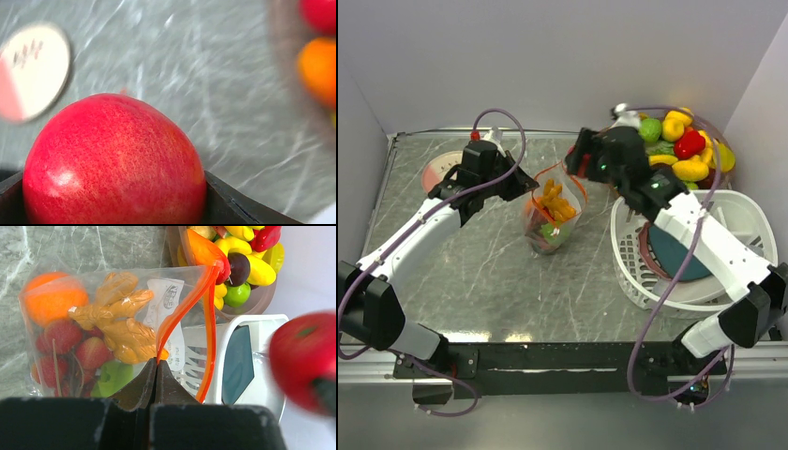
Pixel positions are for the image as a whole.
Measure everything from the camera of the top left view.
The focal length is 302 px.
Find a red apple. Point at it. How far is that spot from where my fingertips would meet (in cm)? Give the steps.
Where the fingertips would meet: at (115, 177), depth ≈ 14.9 cm
Red apple: at (114, 180), depth ≈ 10.4 cm
Forward = object depth - fingertip depth = 10.4 - 14.9 = -4.5 cm
Right of the fingertips ≈ 0.1 cm
Down from the fingertips ≈ -0.5 cm
Total distance = √(forward² + right² + down²) = √((-4.5)² + 0.1² + (-0.5)²) = 4.5 cm
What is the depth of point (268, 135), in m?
0.405
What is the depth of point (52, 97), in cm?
56.6
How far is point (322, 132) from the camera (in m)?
0.379
